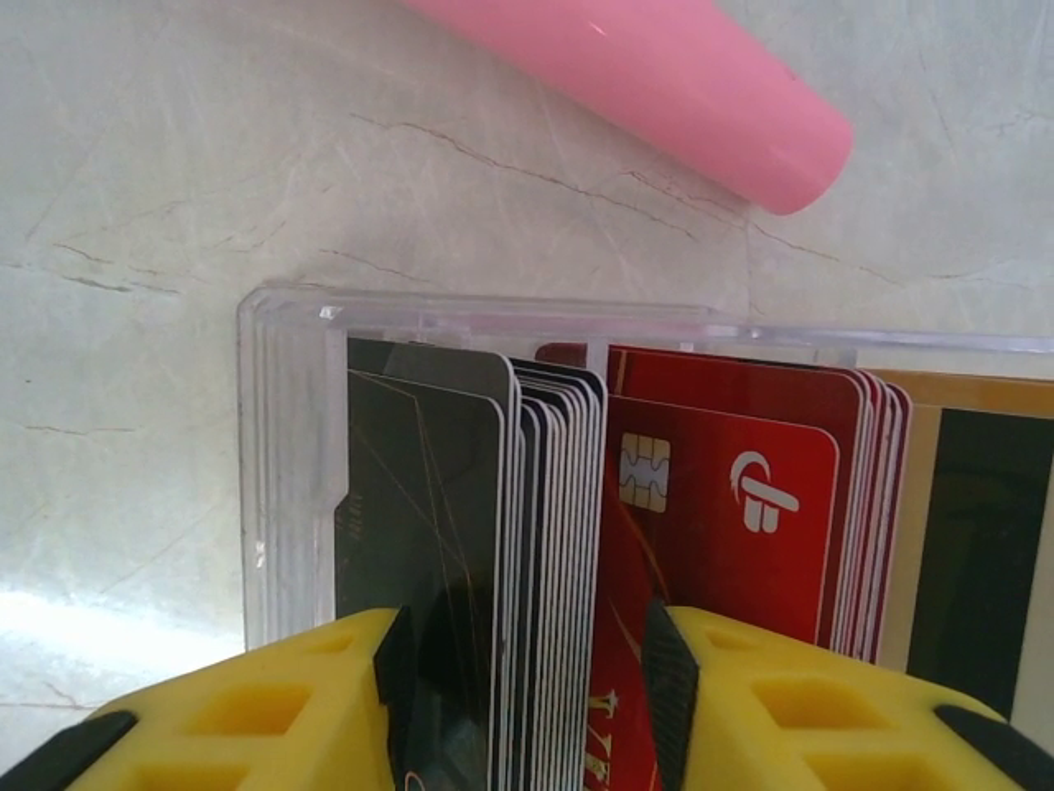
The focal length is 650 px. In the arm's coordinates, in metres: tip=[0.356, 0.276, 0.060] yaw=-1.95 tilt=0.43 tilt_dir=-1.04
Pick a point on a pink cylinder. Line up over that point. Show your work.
Pink cylinder: at (659, 83)
Going straight down, the gripper lands at: (529, 642)
Offset right in the image ≈ 0.029 m
Offset up in the image ≈ 0.086 m
Image right, in the arm's axes = (cos(yaw), sin(yaw)) = (cos(-1.95), sin(-1.95)) = (-0.370, -0.929)
Image up, in the arm's axes = (-sin(yaw), cos(yaw)) = (0.929, -0.370)
Move = offset right × image right + offset up × image up = 0.029 × (-0.370, -0.929) + 0.086 × (0.929, -0.370) = (0.069, -0.059) m
Target = tip + move = (0.356, 0.276) + (0.069, -0.059) = (0.425, 0.217) m
Distance to move = √(0.069² + (-0.059)²) = 0.091 m
Lined up before moving (within 0.02 m)? 0.091 ≥ 0.02, so no
